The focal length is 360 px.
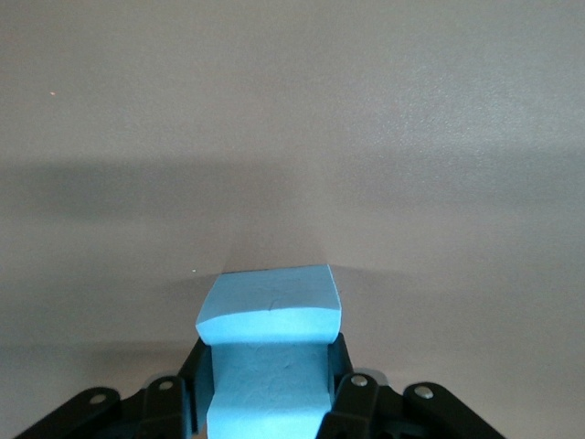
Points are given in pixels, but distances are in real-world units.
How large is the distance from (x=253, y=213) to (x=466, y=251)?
0.12 metres

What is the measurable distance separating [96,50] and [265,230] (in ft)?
0.41

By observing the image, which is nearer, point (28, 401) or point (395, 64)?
point (395, 64)

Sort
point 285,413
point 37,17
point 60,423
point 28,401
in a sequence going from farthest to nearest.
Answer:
point 28,401
point 37,17
point 285,413
point 60,423

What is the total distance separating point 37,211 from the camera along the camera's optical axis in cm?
19.0

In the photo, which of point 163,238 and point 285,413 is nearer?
point 285,413

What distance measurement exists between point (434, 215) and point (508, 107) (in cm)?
6.6

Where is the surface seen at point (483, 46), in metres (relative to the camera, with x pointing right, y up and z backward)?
(0.094, 0.086, -0.173)

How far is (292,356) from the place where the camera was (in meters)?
0.14

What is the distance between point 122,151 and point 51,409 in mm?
164

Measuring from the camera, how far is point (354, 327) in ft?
0.66

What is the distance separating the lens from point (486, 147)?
0.18 meters

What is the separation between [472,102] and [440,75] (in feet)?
0.07

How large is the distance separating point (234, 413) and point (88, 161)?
0.475 feet

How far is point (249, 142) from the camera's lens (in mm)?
183

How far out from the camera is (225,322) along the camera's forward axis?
0.14 meters

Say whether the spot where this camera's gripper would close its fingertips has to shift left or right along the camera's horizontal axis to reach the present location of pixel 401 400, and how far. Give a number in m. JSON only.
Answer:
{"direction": "right", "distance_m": 0.044}

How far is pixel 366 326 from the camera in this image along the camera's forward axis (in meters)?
0.20

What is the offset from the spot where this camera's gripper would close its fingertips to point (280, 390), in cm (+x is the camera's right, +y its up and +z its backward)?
(0.5, -0.6, 2.7)

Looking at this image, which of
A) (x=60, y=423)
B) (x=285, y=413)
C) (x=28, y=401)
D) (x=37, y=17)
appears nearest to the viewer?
(x=60, y=423)

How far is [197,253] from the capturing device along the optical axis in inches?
7.64

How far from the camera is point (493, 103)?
17.9 centimetres

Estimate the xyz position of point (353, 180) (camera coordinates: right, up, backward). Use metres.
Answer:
(0.031, 0.021, -0.186)

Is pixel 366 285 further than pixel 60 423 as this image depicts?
Yes

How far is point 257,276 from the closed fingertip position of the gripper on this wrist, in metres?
0.04

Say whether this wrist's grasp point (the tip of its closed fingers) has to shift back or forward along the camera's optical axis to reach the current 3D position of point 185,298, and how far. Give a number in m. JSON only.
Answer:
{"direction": "forward", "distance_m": 0.035}

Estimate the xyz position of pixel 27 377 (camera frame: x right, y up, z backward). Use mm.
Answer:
(-159, -93, -209)
